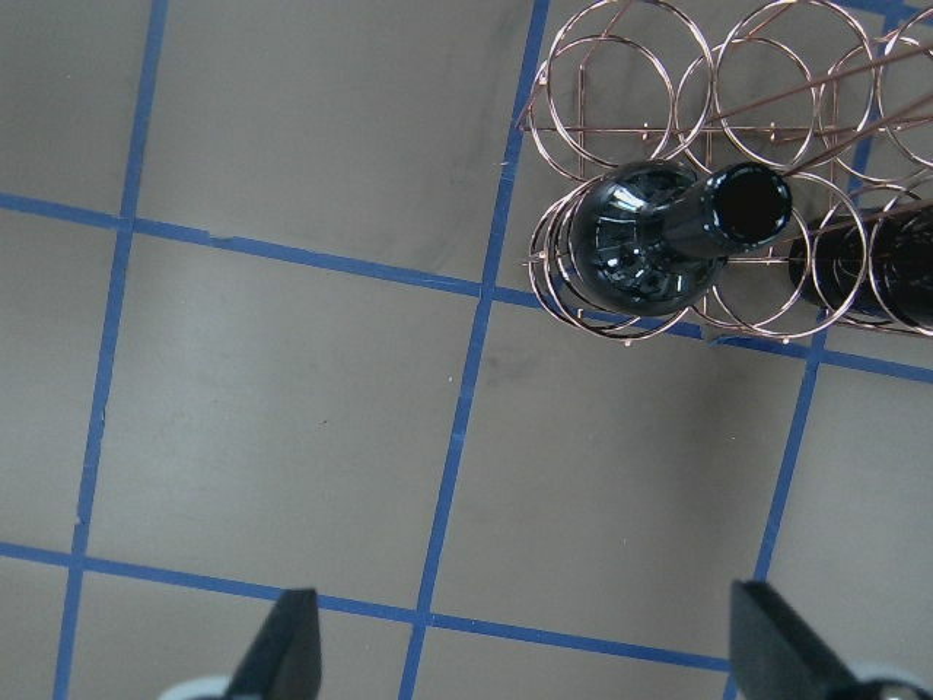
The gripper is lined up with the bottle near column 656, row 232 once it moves 0.062 m to the right and 0.095 m up.
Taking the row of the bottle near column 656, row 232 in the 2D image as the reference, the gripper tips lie below it.
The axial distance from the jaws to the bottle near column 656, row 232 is 0.119 m.
